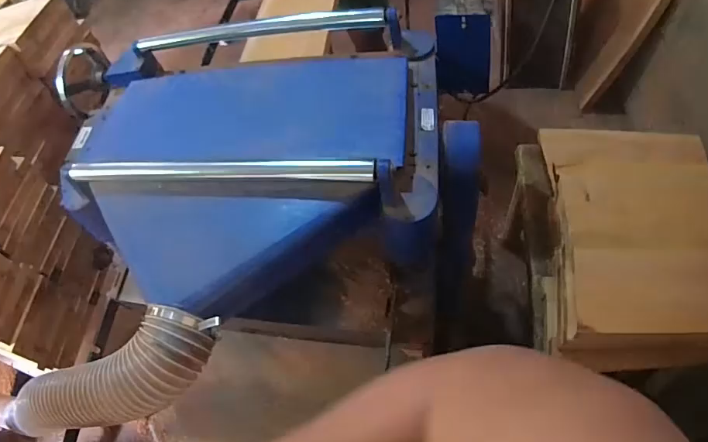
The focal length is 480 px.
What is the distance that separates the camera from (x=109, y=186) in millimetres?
747

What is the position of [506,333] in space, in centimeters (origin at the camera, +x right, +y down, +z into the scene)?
(53.3, 37.7, 154.6)

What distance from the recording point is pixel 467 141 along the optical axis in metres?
0.78

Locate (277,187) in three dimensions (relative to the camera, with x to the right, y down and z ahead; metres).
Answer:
(-0.107, -0.047, 0.665)

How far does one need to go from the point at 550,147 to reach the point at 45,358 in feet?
4.41

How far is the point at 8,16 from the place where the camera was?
0.91 meters

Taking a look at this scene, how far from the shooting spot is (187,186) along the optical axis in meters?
0.70

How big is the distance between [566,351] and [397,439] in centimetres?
60.5

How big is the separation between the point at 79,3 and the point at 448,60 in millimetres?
2859

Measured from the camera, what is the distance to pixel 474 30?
0.83 m

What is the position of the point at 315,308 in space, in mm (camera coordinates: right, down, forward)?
(-63, 150, 811)

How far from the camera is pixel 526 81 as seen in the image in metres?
1.81

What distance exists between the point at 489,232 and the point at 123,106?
1225 mm

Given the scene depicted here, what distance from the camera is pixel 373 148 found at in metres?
0.69

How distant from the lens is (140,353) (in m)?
0.57

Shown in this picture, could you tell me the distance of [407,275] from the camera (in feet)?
2.79
